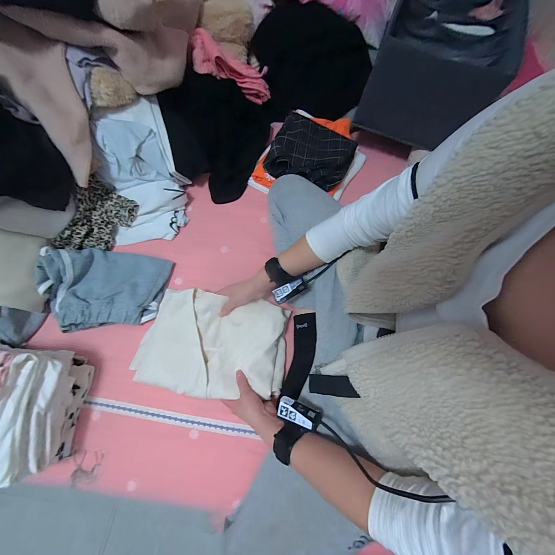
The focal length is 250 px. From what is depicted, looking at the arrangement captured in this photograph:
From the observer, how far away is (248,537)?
41.6cm

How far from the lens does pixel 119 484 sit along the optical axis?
475 millimetres

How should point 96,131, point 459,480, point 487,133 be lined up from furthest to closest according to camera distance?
point 96,131
point 487,133
point 459,480

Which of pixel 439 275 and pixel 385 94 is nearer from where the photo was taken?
pixel 439 275

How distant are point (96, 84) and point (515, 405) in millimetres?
799

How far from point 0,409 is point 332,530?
0.55 meters

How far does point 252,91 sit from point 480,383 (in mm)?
838

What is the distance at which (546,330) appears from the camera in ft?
0.59

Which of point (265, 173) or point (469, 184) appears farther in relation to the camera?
point (265, 173)

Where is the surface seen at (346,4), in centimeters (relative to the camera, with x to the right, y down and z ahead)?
(19.1, -75.9, 68.4)

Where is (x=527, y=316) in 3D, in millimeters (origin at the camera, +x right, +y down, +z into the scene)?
(195, 30, 191)

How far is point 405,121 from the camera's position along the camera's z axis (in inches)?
23.63

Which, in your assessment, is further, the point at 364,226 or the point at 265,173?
the point at 265,173

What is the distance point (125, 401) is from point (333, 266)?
521mm

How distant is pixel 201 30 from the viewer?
61.0 cm

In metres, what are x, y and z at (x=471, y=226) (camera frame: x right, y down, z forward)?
(0.165, -0.043, 0.209)

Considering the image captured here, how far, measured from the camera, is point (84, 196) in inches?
21.89

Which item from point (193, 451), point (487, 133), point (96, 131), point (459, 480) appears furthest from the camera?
point (96, 131)

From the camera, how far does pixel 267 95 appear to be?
2.398 ft

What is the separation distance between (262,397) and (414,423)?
327 millimetres

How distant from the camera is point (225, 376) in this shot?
50.5 cm

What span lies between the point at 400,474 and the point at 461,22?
974 millimetres

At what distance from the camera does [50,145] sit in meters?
0.50
